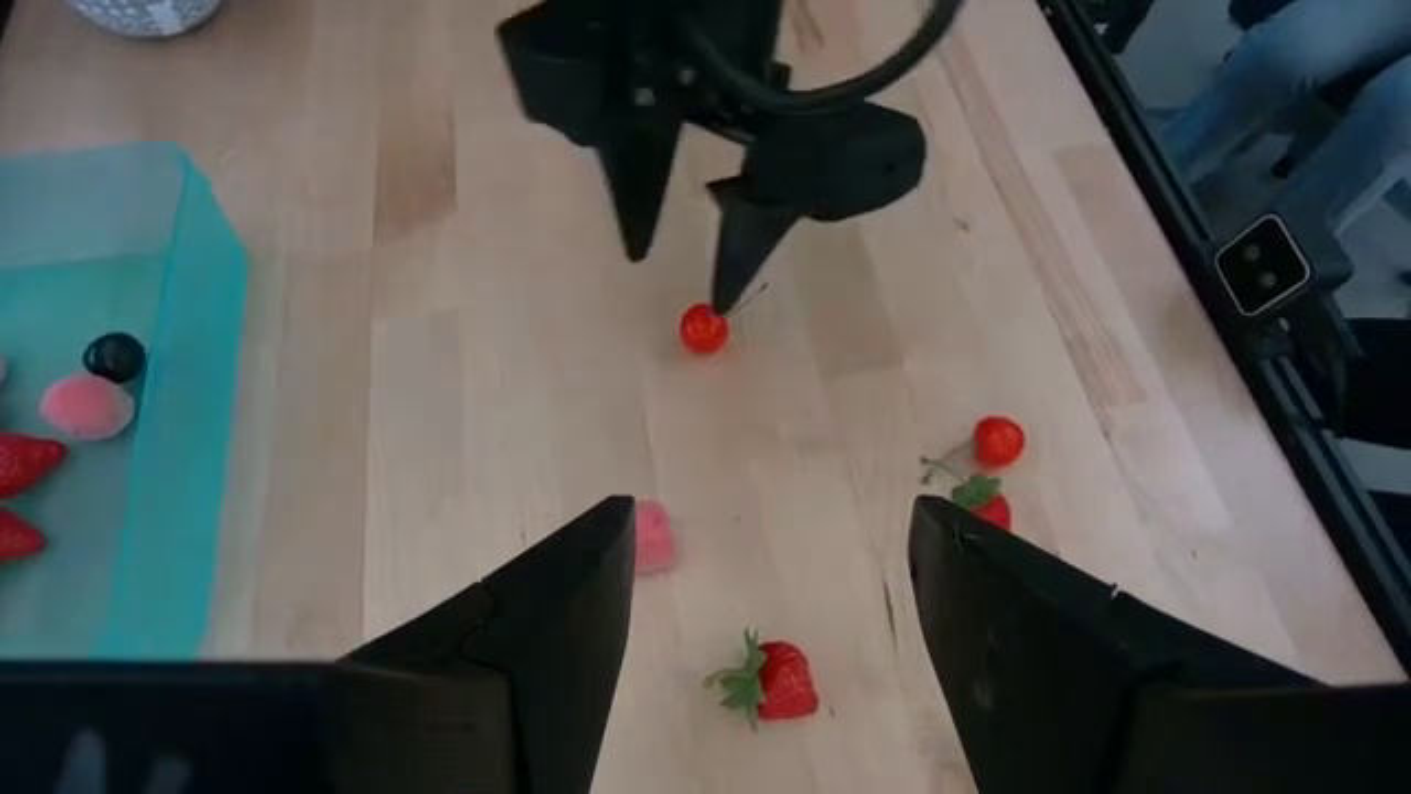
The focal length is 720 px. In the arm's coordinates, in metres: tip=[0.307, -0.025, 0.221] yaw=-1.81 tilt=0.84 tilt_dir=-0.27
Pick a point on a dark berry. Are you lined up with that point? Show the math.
Dark berry: pixel (115, 356)
Spot straight below the gripper: (724, 693)
Error right in the picture ≈ -0.304 m
Error up in the picture ≈ 0.153 m
Picture right, in the arm's axes = (cos(yaw), sin(yaw)) = (cos(-1.81), sin(-1.81)) = (-0.237, -0.972)
Picture up, in the arm's axes = (-sin(yaw), cos(yaw)) = (0.972, -0.237)
Move = error right × picture right + error up × picture up = -0.304 × (-0.237, -0.972) + 0.153 × (0.972, -0.237) = (0.221, 0.259) m
New position = tip + move = (0.307, -0.025) + (0.221, 0.259) = (0.528, 0.234) m
Distance to move = √(0.221² + 0.259²) = 0.340 m
Lined up (within 0.02 m)? 0.340 ≥ 0.02, so no
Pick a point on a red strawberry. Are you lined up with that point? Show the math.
Red strawberry: pixel (31, 455)
Spot straight below the gripper: (724, 693)
Error right in the picture ≈ -0.323 m
Error up in the picture ≈ 0.100 m
Picture right, in the arm's axes = (cos(yaw), sin(yaw)) = (cos(-1.81), sin(-1.81)) = (-0.237, -0.972)
Picture up, in the arm's axes = (-sin(yaw), cos(yaw)) = (0.972, -0.237)
Move = error right × picture right + error up × picture up = -0.323 × (-0.237, -0.972) + 0.100 × (0.972, -0.237) = (0.174, 0.290) m
New position = tip + move = (0.307, -0.025) + (0.174, 0.290) = (0.481, 0.265) m
Distance to move = √(0.174² + 0.290²) = 0.338 m
Lined up (within 0.02 m)? 0.338 ≥ 0.02, so no
